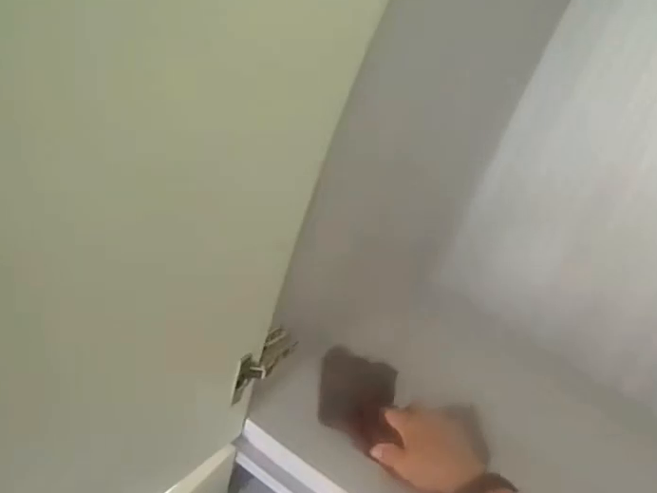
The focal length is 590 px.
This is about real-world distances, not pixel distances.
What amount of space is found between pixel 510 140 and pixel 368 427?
535 mm

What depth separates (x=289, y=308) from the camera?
41.78 inches

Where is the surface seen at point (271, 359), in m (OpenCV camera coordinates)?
(-0.060, 0.114, 0.595)

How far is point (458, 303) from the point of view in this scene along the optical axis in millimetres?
1002

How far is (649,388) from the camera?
34.29 inches

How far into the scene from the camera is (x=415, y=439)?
60.0 centimetres

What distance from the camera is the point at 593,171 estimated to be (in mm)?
858

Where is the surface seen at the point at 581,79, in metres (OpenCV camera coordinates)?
(0.389, -0.278, 0.845)

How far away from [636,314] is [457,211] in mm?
354

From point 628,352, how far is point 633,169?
31.3cm

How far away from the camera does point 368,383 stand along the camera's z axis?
28.23 inches

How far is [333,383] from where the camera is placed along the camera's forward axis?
71.2 cm

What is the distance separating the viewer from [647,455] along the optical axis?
0.888 m

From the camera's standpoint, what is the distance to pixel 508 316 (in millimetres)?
970

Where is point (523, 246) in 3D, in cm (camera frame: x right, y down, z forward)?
(32.9, -0.2, 95.3)
